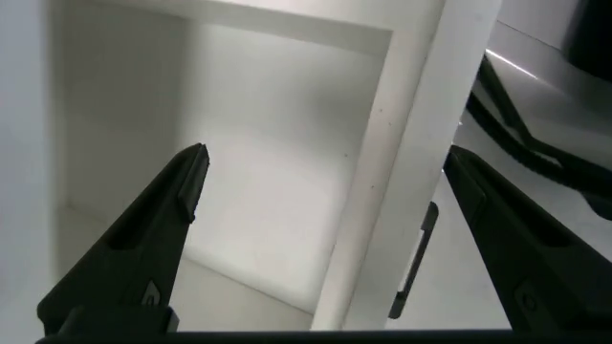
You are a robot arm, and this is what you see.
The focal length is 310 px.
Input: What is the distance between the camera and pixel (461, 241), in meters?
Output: 0.635 meters
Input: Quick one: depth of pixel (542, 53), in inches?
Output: 15.0 inches
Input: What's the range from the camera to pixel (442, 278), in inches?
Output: 25.9 inches
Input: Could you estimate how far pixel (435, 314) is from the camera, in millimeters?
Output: 673 millimeters
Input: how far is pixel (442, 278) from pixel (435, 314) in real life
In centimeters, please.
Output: 8.5 centimeters
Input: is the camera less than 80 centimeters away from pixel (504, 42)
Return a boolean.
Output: True
